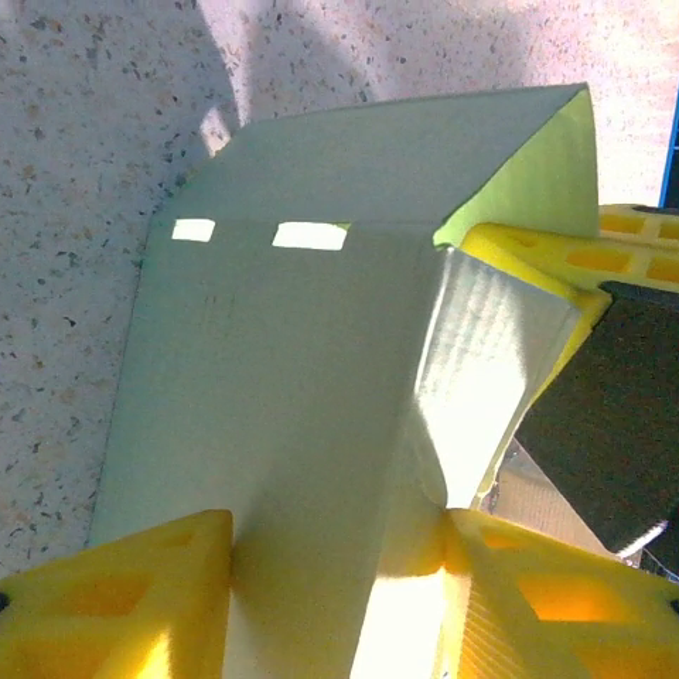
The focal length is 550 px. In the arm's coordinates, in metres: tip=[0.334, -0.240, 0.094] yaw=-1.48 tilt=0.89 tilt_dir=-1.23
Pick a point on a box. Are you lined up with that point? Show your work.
Box: at (286, 398)
Going straight down, the gripper lands at: (225, 483)
Gap right in the image: about 0.001 m
Gap up in the image: about 0.023 m
Image right, in the arm's axes = (cos(yaw), sin(yaw)) = (cos(-1.48), sin(-1.48)) = (0.091, -0.996)
Image up, in the arm's axes = (-sin(yaw), cos(yaw)) = (0.996, 0.091)
Move = gap right * image right + gap up * image up = 0.001 * (0.091, -0.996) + 0.023 * (0.996, 0.091) = (0.023, 0.001) m
New position = tip + move = (0.334, -0.240) + (0.023, 0.001) = (0.357, -0.239) m
Length of the move = sqrt(0.023^2 + 0.001^2) = 0.023 m
Lined up (within 0.02 m)? 0.023 >= 0.02, so no
